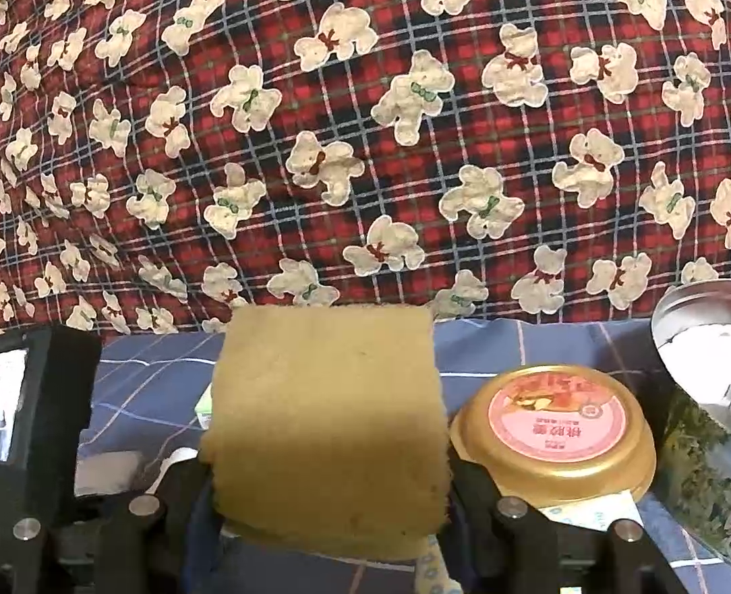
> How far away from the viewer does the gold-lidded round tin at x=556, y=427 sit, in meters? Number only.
0.183
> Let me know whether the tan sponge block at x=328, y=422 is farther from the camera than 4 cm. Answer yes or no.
yes
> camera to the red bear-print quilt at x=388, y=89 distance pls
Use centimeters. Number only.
33.0
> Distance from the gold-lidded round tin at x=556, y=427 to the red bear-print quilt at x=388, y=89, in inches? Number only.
11.6
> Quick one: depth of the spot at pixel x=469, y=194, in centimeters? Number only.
36.0
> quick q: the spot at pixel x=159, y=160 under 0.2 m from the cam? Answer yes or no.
no
